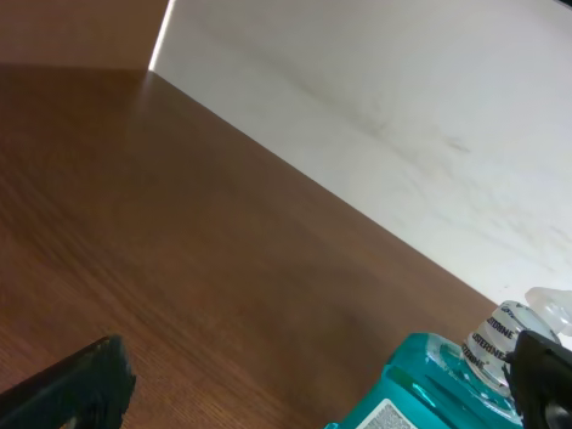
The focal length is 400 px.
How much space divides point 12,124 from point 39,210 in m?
0.136

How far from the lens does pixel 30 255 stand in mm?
300

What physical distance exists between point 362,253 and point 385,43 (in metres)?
0.300

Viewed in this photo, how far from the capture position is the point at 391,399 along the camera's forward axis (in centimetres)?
19.8

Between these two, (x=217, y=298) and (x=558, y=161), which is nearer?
(x=217, y=298)

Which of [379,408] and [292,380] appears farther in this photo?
[292,380]

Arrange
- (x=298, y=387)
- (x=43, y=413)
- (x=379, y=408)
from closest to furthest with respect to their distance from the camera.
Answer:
(x=43, y=413)
(x=379, y=408)
(x=298, y=387)

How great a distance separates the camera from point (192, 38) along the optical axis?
67.6cm

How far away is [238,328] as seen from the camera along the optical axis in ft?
1.077

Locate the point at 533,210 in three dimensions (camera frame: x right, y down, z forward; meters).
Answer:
(0.352, -0.005, 0.527)

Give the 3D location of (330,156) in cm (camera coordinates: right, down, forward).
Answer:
(7.4, -9.4, 63.4)

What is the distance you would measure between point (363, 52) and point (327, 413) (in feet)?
1.572

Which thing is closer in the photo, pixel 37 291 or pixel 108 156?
pixel 37 291

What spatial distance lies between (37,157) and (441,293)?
19.75 inches

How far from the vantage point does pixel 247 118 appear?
67.8 centimetres

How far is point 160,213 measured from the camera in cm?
40.8

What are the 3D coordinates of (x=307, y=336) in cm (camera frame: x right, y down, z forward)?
(2.0, 10.9, 35.4)

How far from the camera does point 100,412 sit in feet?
0.285

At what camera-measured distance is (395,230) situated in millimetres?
624

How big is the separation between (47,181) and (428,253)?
1.667ft

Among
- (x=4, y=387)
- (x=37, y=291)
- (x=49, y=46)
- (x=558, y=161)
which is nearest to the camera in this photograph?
(x=4, y=387)

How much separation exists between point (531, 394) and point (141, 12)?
0.731 metres

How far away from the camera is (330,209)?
593mm
